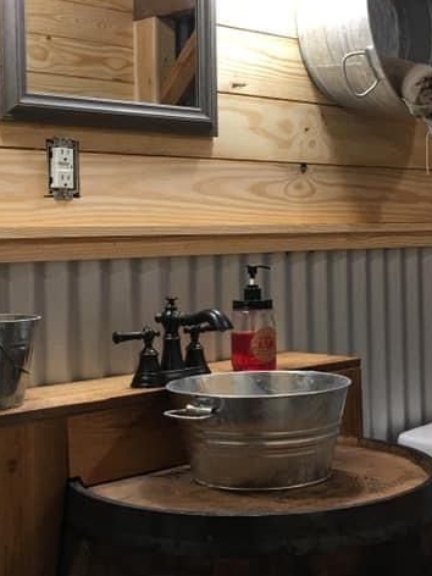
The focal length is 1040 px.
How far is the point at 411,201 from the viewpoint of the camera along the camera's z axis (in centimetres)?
251

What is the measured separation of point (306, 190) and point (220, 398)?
0.93 metres

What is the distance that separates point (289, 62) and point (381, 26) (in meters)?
0.28

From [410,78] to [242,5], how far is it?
39 cm

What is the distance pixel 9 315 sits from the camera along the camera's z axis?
1643 millimetres

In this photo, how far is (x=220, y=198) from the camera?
6.77 ft

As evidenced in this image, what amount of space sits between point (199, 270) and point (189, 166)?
0.67ft

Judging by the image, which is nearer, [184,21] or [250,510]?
[250,510]

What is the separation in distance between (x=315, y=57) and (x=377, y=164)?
0.34 m

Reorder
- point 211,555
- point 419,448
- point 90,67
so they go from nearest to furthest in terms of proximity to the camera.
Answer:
1. point 211,555
2. point 90,67
3. point 419,448

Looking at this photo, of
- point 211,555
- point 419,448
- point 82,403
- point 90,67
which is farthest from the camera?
point 419,448

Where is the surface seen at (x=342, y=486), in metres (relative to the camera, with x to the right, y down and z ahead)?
(0.18, 0.28, 1.46)

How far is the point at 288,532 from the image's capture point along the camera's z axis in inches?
50.3

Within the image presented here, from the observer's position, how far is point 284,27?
2.21 meters

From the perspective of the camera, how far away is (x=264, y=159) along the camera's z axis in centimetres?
216

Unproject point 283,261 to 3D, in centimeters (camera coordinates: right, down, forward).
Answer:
(14, -5, 215)

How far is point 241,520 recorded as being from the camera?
50.5 inches

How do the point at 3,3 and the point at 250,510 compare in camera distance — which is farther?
the point at 3,3

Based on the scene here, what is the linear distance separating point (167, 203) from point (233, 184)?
0.18 metres

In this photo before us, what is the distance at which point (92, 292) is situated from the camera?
5.90 ft

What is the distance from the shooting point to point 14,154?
5.67 feet

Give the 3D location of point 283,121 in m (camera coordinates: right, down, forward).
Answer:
(0.14, -0.36, 2.20)

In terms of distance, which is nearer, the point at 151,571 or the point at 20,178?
the point at 151,571
